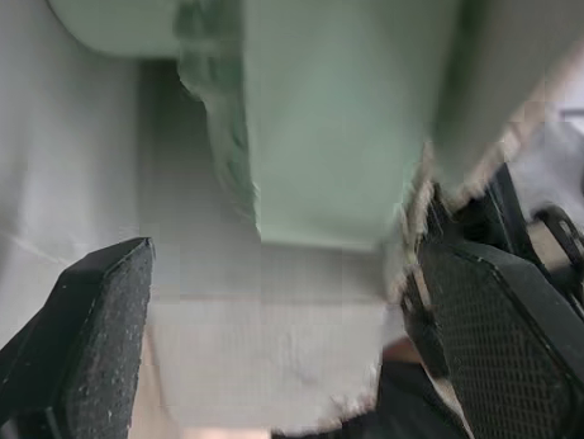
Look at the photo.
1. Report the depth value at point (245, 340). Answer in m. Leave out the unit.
0.177
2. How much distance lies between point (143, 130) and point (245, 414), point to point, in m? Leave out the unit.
0.115
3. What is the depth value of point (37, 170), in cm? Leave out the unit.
10.8
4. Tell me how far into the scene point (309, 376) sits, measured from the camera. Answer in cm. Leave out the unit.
18.2
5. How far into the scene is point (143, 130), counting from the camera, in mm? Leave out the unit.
174
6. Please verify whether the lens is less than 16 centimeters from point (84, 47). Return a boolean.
True
